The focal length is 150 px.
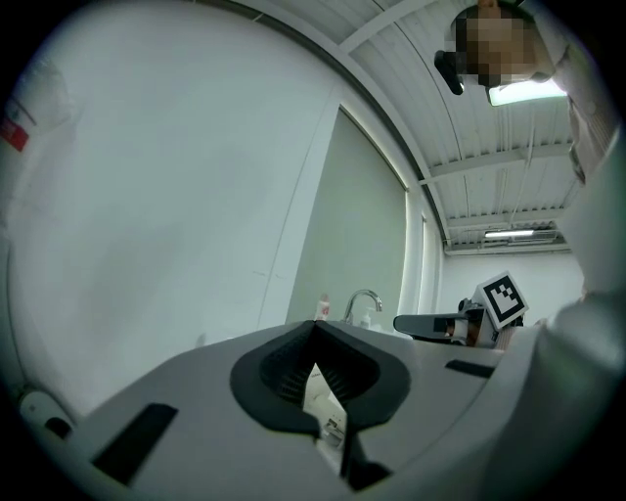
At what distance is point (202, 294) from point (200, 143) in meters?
0.445

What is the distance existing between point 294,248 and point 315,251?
254 mm

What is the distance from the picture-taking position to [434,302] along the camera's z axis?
2344 millimetres

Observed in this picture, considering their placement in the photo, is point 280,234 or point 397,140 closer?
point 280,234

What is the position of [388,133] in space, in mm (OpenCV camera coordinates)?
(824, -1255, 1233)

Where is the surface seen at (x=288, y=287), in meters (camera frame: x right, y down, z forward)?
(-0.080, 0.124, 0.484)

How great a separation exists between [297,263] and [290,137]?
1.681ft

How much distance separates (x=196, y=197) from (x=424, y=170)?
233.4 centimetres

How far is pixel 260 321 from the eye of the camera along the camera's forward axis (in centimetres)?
42.1

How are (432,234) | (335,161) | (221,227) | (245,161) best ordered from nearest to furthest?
(221,227) → (245,161) → (335,161) → (432,234)

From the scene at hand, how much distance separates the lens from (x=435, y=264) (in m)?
2.400

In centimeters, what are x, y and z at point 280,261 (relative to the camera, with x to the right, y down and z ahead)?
(-10.3, 3.7, 47.3)

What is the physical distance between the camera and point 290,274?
1.619 ft

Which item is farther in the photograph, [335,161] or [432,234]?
[432,234]

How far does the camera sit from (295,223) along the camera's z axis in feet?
1.692

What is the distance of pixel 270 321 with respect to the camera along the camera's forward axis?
1.438 feet

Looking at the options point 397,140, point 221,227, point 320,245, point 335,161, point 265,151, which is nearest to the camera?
point 221,227

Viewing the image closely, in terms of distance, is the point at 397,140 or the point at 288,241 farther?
the point at 397,140

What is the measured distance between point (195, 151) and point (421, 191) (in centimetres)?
244.1

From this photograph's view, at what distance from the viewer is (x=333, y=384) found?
3.19 inches

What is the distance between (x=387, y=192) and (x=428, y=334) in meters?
1.567

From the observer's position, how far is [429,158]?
148.6cm

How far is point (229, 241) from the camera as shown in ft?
1.262
